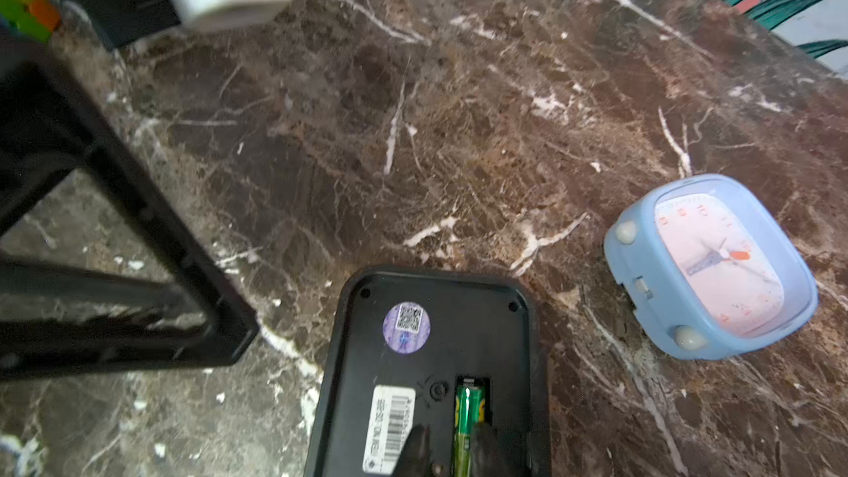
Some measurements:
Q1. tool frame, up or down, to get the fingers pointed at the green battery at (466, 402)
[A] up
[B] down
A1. B

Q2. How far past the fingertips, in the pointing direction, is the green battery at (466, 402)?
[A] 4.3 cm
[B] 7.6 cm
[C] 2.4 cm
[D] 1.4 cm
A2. A

